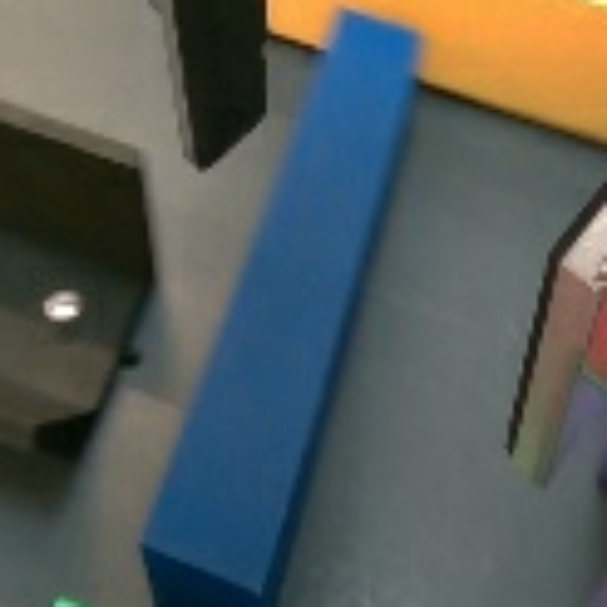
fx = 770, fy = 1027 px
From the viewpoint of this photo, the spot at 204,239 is 13 inches away.
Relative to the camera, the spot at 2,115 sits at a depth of 11 inches.
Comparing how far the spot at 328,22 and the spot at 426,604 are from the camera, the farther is the spot at 328,22.
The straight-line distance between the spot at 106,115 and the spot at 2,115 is 3 inches.
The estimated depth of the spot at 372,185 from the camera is 11 inches.
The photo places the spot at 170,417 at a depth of 11 inches.
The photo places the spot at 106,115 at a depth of 14 inches.
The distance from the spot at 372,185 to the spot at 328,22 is 4 inches.
